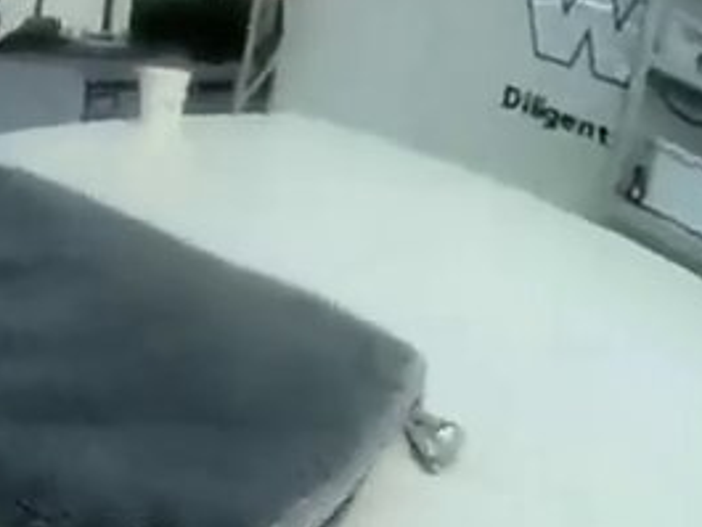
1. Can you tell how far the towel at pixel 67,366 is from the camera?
17.5 centimeters
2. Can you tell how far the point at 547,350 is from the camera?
37.3 centimeters
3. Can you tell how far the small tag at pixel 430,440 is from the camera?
23.2 centimeters
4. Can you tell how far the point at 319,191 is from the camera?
58.9 centimeters
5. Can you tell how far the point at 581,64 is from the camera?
234.6 centimeters
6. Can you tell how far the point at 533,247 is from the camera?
63.3 centimeters
